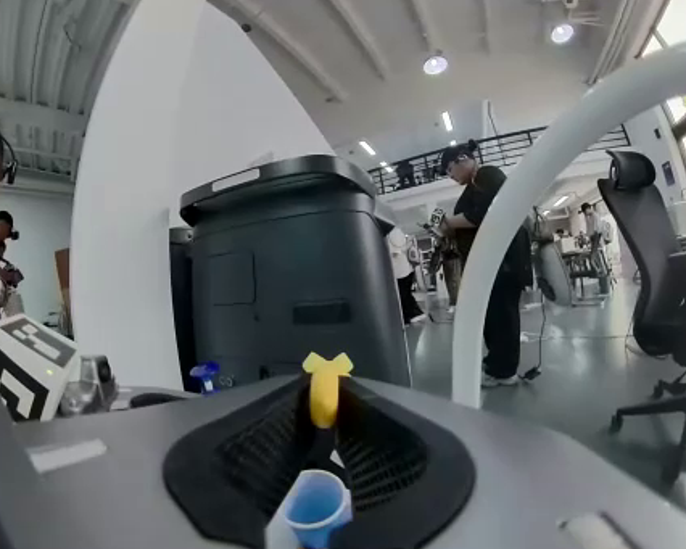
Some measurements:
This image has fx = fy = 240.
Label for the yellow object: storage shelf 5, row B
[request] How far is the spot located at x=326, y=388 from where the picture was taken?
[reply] Close to 97mm.
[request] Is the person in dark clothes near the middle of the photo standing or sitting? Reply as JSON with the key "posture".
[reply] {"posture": "standing"}
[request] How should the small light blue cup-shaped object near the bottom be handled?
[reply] Hold it gently by its sides so it isn't squashed or tipped over.
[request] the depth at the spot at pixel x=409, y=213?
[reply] It's 5146mm away.
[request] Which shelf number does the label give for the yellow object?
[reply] Shelf 5
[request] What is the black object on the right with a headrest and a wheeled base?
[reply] It is an office chair.
